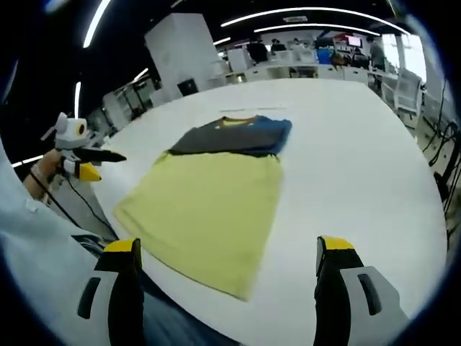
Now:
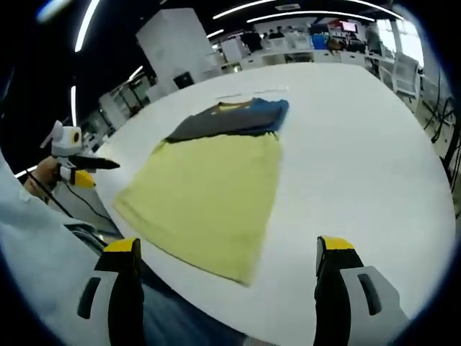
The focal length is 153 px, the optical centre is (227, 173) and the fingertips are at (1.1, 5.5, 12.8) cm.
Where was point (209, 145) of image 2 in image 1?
[211, 161]
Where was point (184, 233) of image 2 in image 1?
[185, 249]
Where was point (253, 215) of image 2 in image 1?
[252, 235]
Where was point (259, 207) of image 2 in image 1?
[259, 228]
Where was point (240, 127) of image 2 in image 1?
[243, 146]
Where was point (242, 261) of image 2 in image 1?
[241, 278]
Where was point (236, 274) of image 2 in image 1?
[235, 290]
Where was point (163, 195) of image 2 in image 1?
[165, 209]
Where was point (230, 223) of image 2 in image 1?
[231, 242]
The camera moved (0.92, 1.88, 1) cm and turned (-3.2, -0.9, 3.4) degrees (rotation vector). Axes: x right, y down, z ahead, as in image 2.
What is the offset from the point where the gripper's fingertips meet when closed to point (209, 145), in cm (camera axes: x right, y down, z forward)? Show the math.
In image 1: (211, 161)
Lens distortion: small
With the camera's turn undone = (211, 161) rotated by (3.2, 0.9, -3.4) degrees = (212, 153)
Parallax in y = 153 - 145 = 8 px, too small to triangulate
Estimated depth ~ 33.0 cm
Right of the camera = (x - centre x) * depth / focal length = (209 - 227) * 33.0 / 153 = -3.9 cm
Down from the camera = (y - centre y) * depth / focal length = (145 - 173) * 33.0 / 153 = -6.0 cm
Offset = (right, down, depth) - fingertips = (-3.9, -6.0, 33.0) - (1.1, 5.5, 12.8) = (-5.0, -11.5, 20.2) cm
Is that point where the fingertips would close? no
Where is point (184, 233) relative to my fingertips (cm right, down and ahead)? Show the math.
In image 1: (185, 249)
Lens distortion: too large to triangulate
Estimated depth ~ 19.5 cm
Right of the camera ~ -6.1 cm
Down from the camera ~ 8.5 cm
Offset = (right, down, depth) - fingertips = (-6.1, 8.5, 19.5) - (1.1, 5.5, 12.8) = (-7.2, 3.0, 6.7) cm
Is that point where the fingertips would close? no
